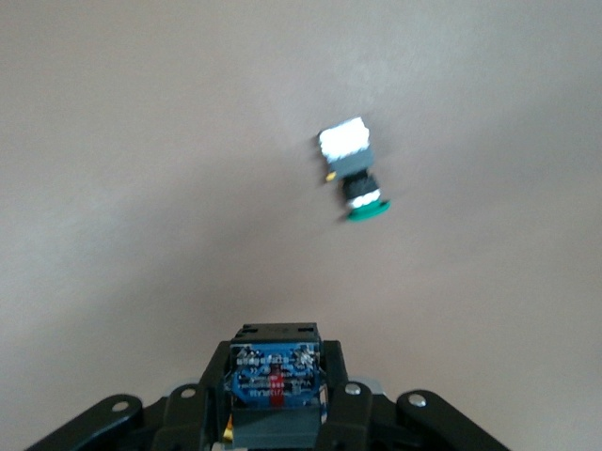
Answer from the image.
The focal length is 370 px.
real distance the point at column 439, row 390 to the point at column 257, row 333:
0.292m
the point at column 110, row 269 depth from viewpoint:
0.329m
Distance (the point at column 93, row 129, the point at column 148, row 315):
0.172m
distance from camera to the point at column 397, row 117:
0.303m
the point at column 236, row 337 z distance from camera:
0.145m
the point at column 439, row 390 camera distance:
0.364m
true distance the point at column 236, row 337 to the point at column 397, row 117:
0.233m
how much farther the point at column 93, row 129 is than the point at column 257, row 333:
0.152m
